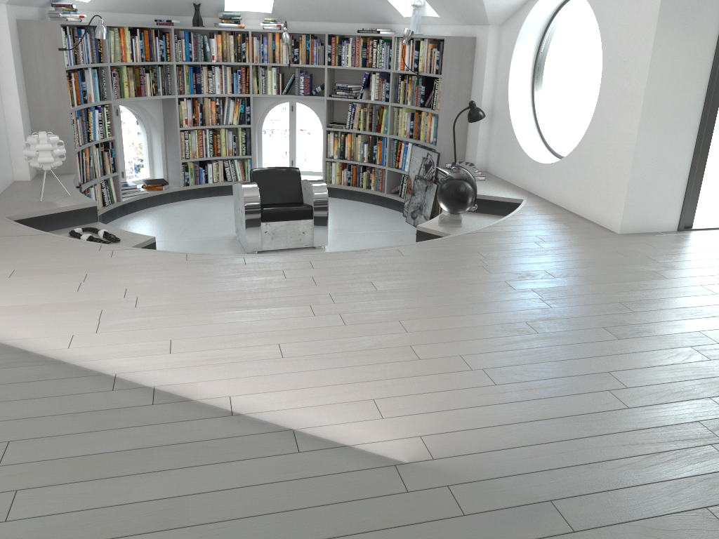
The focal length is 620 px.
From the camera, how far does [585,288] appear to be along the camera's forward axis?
11.8ft

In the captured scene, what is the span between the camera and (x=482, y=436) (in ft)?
7.27

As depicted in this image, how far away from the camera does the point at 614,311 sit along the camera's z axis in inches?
130

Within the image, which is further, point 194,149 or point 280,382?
point 194,149

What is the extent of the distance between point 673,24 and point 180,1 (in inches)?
209

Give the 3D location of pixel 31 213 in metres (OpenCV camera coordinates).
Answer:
(-2.45, -0.28, 4.65)

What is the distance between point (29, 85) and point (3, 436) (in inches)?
174

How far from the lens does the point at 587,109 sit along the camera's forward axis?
21709mm

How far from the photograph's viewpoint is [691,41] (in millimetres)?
4281

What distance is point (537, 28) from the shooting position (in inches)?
232

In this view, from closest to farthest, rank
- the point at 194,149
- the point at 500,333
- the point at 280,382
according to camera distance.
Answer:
the point at 280,382 < the point at 500,333 < the point at 194,149

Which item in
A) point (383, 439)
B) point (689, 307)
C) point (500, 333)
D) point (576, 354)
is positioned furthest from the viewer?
point (689, 307)

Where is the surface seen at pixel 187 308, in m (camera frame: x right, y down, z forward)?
(-0.87, 0.29, 3.14)

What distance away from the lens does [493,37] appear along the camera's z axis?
6236 mm

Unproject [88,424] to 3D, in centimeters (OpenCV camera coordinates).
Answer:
(-96, 62, 220)

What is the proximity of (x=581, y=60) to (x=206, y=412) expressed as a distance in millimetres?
31346

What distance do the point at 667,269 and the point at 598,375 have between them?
1.64m

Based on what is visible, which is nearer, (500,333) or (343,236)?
(500,333)

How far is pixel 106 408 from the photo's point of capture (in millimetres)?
2295

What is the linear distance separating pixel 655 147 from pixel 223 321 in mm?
3336

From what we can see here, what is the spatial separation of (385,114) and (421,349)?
16.9ft

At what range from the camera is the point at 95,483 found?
6.30ft

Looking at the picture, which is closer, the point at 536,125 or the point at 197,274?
the point at 197,274
